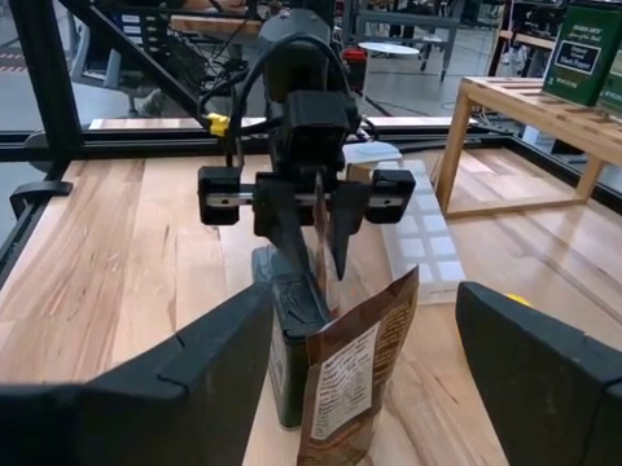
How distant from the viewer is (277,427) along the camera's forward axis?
26.8 centimetres

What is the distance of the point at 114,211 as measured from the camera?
1.589 feet

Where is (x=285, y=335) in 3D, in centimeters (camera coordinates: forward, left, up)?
(22.9, 1.3, -5.6)

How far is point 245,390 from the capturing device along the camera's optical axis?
82 mm

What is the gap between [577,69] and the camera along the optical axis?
35.4cm

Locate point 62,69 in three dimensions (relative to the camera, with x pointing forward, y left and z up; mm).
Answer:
(537, 311, 206)

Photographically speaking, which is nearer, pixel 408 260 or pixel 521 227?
pixel 408 260

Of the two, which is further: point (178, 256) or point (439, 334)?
point (178, 256)

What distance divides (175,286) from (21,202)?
0.26 meters

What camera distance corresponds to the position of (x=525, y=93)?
1.283 feet

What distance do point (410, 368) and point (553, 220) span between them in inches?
13.57

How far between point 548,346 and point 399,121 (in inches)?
31.56

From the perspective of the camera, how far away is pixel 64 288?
1.217 feet

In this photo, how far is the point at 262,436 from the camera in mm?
262

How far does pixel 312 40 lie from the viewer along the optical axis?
307 mm

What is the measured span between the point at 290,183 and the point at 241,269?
126 millimetres

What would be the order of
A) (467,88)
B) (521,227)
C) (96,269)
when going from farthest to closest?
1. (521,227)
2. (467,88)
3. (96,269)
